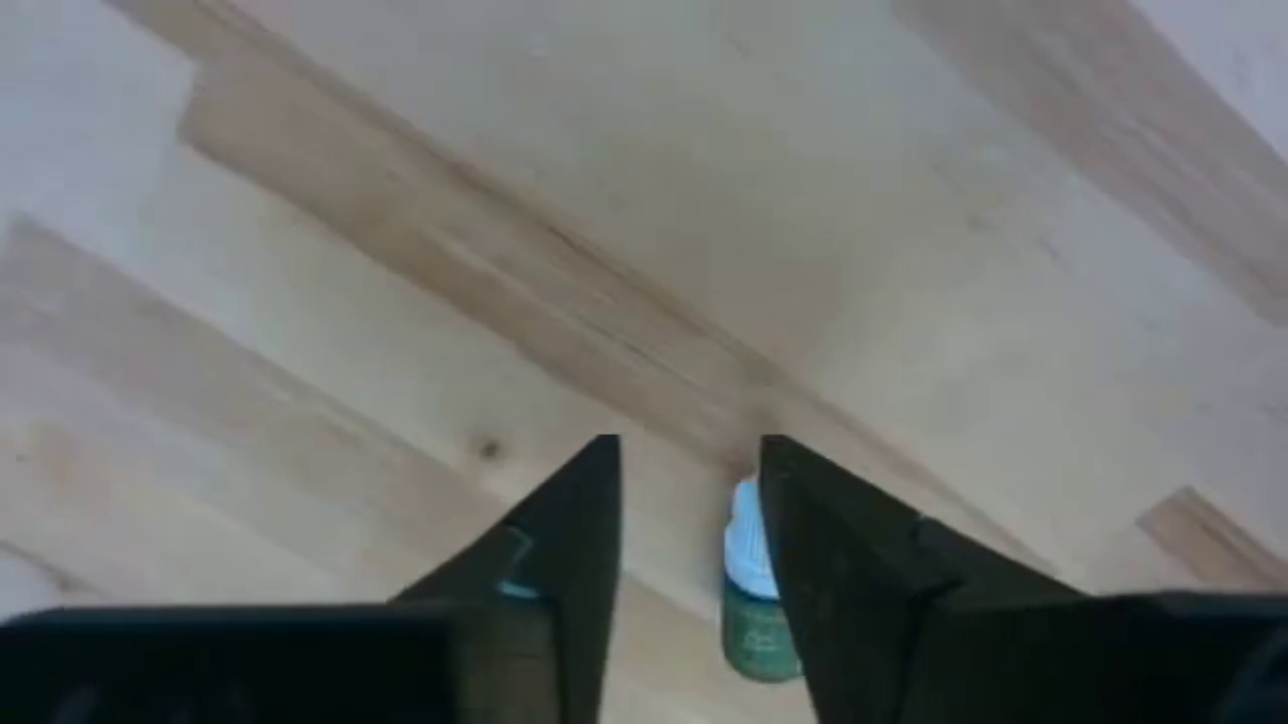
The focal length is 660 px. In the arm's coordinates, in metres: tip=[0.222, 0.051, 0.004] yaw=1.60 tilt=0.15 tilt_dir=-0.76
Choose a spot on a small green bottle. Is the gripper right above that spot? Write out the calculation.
Small green bottle: pixel (755, 602)
Spot straight below the gripper: (707, 415)
Offset right in the picture ≈ 0.010 m
Offset up in the picture ≈ -0.028 m
Picture right, in the arm's axes = (cos(yaw), sin(yaw)) = (cos(1.60), sin(1.60)) = (-0.029, 1.000)
Picture up, in the arm's axes = (-sin(yaw), cos(yaw)) = (-1.000, -0.029)
Move = offset right * picture right + offset up * picture up = 0.010 * (-0.029, 1.000) + (-0.028) * (-1.000, -0.029) = (0.028, 0.011) m
Target = tip + move = (0.222, 0.051) + (0.028, 0.011) = (0.250, 0.062) m
Length of the move = sqrt(0.028^2 + 0.011^2) = 0.030 m
Lined up (within 0.02 m)? 0.030 >= 0.02, so no
